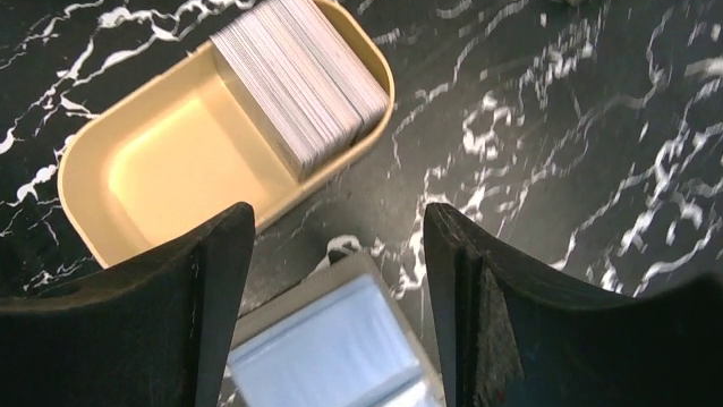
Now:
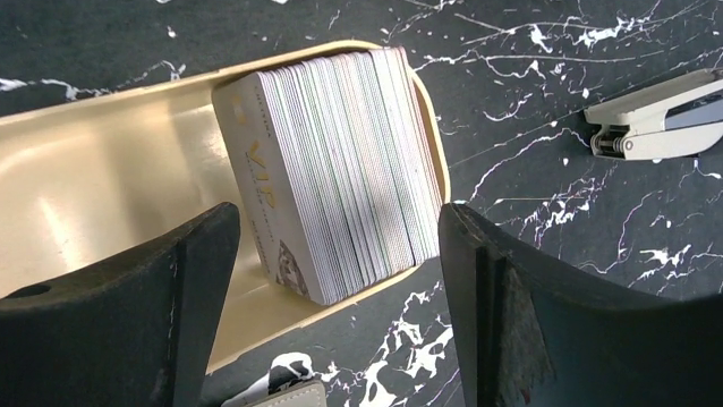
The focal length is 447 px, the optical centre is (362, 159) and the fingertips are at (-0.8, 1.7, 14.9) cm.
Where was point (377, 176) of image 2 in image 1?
[310, 69]
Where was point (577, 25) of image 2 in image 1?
out of view
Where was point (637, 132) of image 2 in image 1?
out of view
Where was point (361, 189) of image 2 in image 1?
[301, 82]
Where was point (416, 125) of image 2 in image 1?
[325, 25]
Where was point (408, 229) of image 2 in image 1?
[346, 95]
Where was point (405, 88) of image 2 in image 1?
[307, 5]
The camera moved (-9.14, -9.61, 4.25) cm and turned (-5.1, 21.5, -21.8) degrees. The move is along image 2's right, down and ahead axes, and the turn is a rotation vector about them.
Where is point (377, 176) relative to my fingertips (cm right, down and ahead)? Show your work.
In image 1: (310, 69)
Lens distortion: small
Corrected for the turn = (310, 69) rotated by (5.1, -21.5, 21.8) degrees = (177, -34)
Disparity in y = -34 − 176 = -210 px
Pixels from centre = -34 − 159 = -193 px
Depth = (focal length × move down − pixels from centre × move ahead) / disparity = (447 × (-9.61) − (-193) × 4.25) / (-210) = (-4295.67 − (-820.25)) / (-210) = -3475.42 / (-210) = 16.5 cm
Right of the camera = (x − centre x) × depth / focal length = (377 − 362) × 16.5 / 447 = 0.6 cm
Down from the camera = (y − centre y) × depth / focal length = (176 − 159) × 16.5 / 447 = 0.6 cm
Offset = (right, down, depth) − fingertips = (0.6, 0.6, 16.5) − (-0.8, 1.7, 14.9) = (1.4, -1.1, 1.6) cm
Would the fingertips close on that exact spot? no
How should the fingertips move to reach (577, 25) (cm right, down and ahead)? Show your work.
In image 1: out of view, so can't triangulate
Depth by eye ≈ 29.0 cm
Right of the camera ≈ 14.1 cm
Down from the camera ≈ -8.8 cm
Offset = (right, down, depth) − fingertips = (14.1, -8.8, 29.0) − (-0.8, 1.7, 14.9) = (14.9, -10.5, 14.1) cm
Would the fingertips close on that exact spot? no
